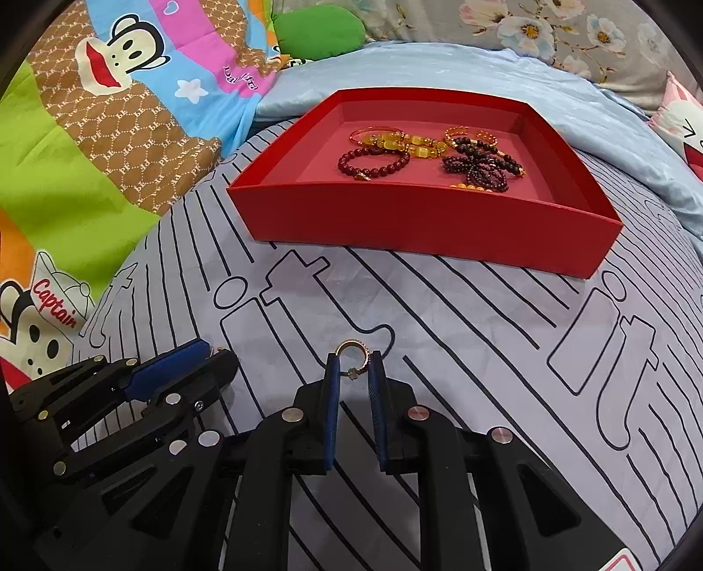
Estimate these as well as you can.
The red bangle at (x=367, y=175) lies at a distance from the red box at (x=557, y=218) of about 15.5cm.
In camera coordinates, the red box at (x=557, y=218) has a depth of 10.5cm.
